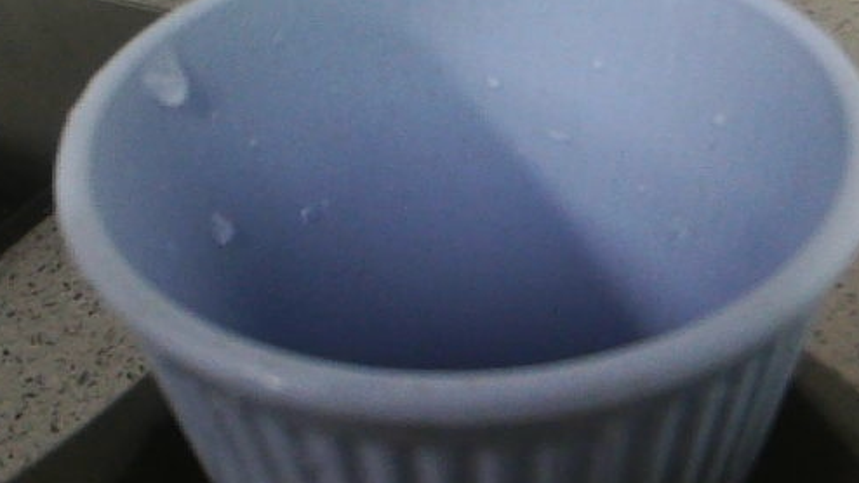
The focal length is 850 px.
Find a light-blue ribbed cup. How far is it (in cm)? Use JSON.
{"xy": [466, 230], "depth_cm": 14.0}
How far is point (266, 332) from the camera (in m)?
0.122
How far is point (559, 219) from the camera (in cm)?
13.6
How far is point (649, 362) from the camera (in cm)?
6.1
